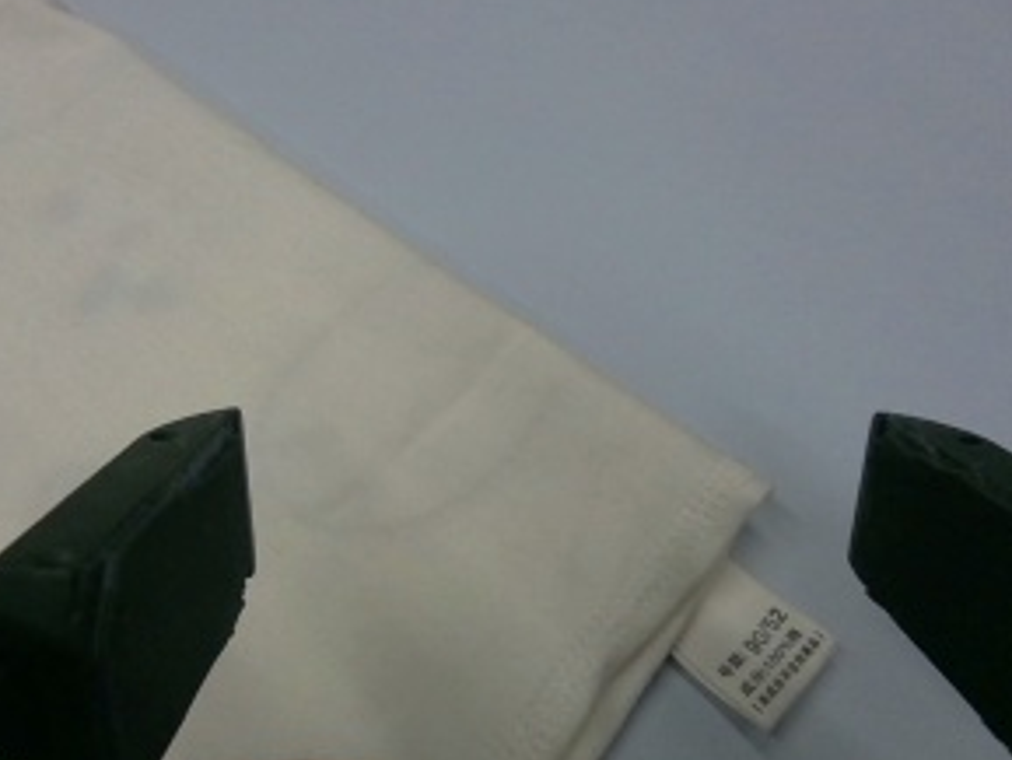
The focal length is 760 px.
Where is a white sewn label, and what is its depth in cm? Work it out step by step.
Location: (754, 649)
Edges: (716, 693), (784, 599)
Size in pixels = √((784 - 716)² + (693 - 599)²) = 116 px
True size ≈ 2.0 cm
Depth = focal length × true size / size in pixels = 760 × 2.0 / 116 = 13.1 cm
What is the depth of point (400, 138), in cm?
19.5
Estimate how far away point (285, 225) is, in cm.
17.8
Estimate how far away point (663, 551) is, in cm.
13.1
